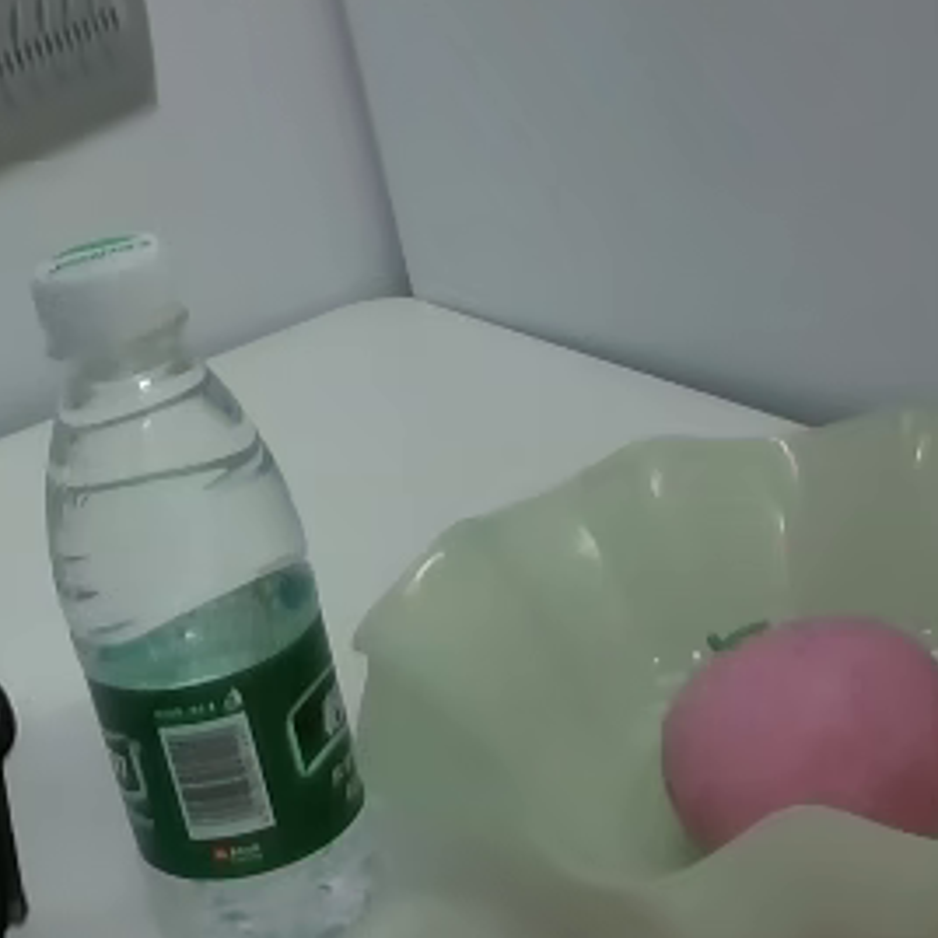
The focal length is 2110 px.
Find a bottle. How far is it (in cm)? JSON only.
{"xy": [176, 537], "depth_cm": 48.1}
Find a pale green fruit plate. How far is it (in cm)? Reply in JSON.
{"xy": [533, 649], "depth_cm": 57.5}
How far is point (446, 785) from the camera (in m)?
0.50
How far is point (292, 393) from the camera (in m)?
0.90
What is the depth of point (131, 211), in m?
0.94
